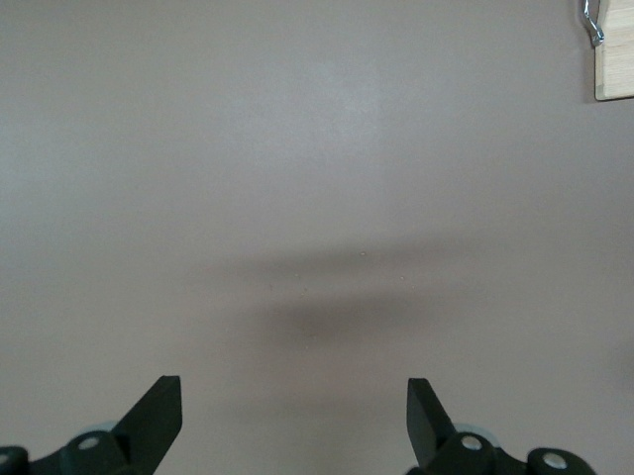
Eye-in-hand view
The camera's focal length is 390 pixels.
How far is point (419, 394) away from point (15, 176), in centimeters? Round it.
58
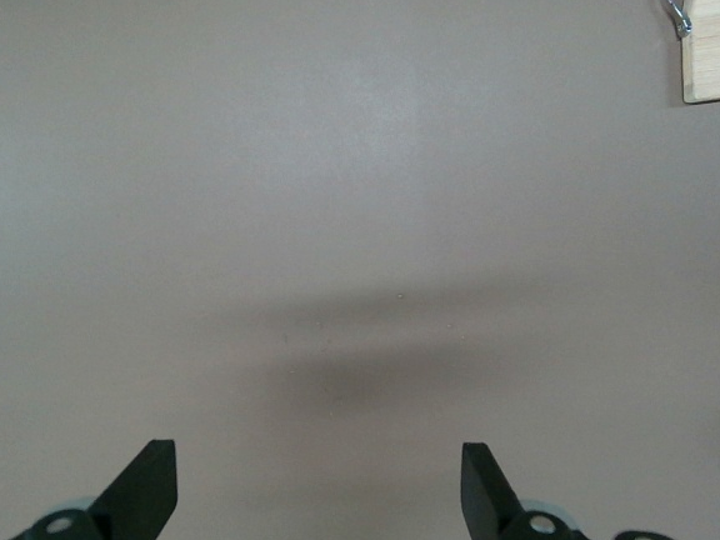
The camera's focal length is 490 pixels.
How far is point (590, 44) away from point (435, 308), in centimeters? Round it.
29
